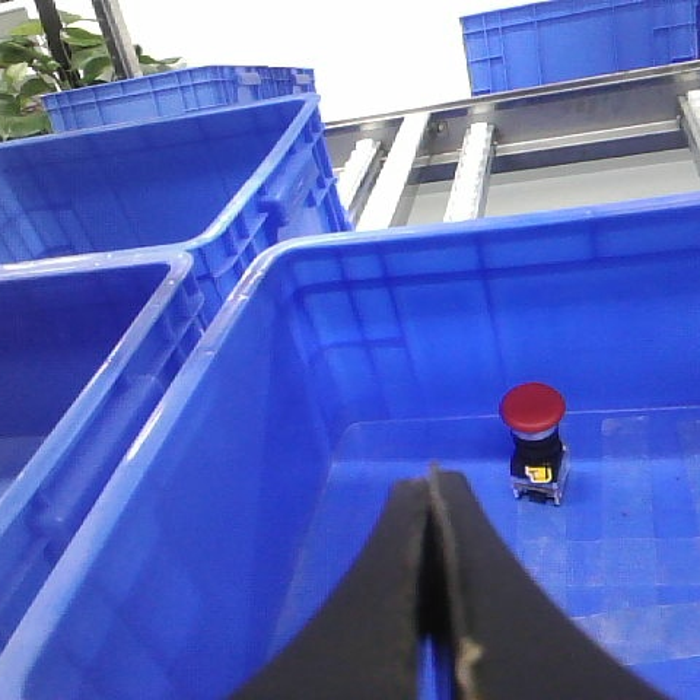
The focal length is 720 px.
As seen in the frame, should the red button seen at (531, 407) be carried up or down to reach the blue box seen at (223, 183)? up
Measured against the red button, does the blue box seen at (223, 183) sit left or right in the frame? left
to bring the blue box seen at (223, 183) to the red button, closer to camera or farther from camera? closer
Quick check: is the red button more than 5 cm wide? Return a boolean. false
